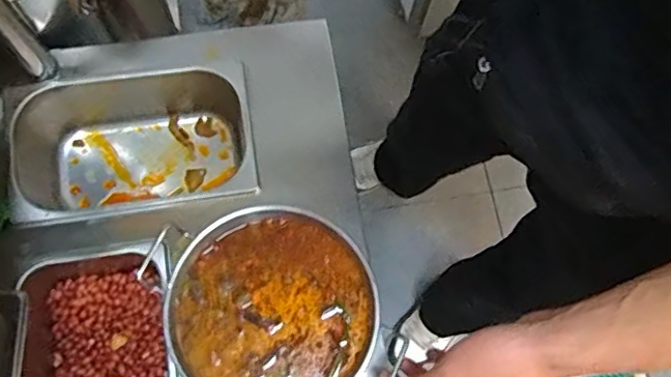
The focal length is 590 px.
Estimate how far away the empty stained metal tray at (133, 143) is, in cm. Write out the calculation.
Endpoints: (8, 158), (251, 129)
Real size ≈ 28.1 cm
Apparent size = √((251 − 8)² + (158 − 129)²) = 245 px
Depth = focal length × real size / apparent size = 590 × 28.1 / 245 = 67.7 cm
